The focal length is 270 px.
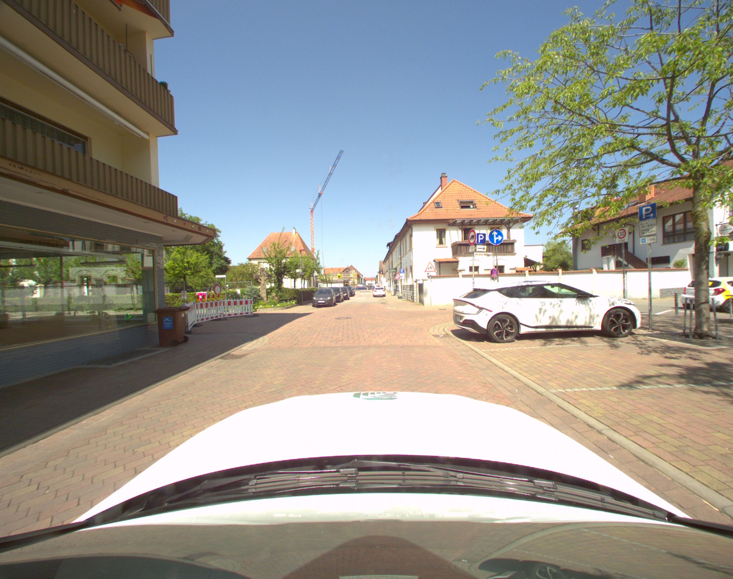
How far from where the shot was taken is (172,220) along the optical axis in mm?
6605

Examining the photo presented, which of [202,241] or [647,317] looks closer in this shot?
[202,241]

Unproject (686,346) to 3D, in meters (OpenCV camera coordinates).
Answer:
(6.57, 1.21, 5.72)

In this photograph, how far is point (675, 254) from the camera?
21.0m

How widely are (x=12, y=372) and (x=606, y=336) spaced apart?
12500 mm

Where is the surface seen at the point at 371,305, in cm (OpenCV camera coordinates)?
(-4, 141, 2198)

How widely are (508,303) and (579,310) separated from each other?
1791 mm

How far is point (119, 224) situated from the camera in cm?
667

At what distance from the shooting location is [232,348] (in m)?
7.23

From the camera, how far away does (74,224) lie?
5.79 metres

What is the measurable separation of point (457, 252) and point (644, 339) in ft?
50.9

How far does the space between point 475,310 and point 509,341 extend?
3.67 feet

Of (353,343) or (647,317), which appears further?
(647,317)

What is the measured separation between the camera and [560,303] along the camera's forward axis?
7.04 m

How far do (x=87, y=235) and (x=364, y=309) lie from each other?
13.8 m

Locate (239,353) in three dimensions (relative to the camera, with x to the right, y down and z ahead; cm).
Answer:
(-332, 163, 692)

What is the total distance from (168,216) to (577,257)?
36891 millimetres

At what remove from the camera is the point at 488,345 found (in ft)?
22.3

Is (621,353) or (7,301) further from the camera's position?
(7,301)

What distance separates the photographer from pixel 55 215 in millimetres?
5424

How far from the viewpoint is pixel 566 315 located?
7023 mm

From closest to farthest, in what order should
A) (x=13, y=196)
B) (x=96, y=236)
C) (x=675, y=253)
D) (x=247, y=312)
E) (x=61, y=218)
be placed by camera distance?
(x=13, y=196), (x=61, y=218), (x=96, y=236), (x=247, y=312), (x=675, y=253)

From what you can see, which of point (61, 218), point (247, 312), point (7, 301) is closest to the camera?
point (61, 218)
